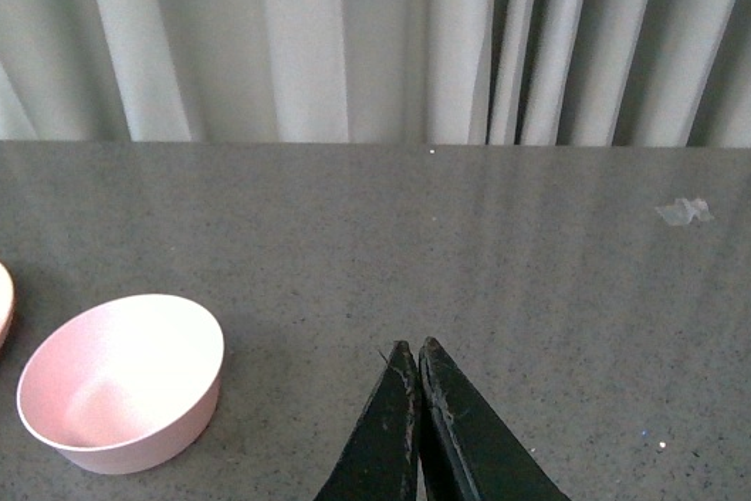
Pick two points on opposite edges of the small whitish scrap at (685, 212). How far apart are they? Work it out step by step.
Physical size: about 5.2 cm
Edge pixels: (658, 212), (709, 212)
Size in pixels = 709 - 658 = 51 px
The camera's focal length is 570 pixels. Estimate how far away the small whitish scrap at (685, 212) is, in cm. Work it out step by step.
Distance = focal length * physical size / size in pixels = 570 * 5.2 / 51 = 58.1 cm
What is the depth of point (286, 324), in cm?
42.9
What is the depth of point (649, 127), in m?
0.666
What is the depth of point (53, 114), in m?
0.676
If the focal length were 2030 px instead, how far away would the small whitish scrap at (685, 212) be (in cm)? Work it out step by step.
Distance = focal length * physical size / size in pixels = 2030 * 5.2 / 51 = 207.0 cm
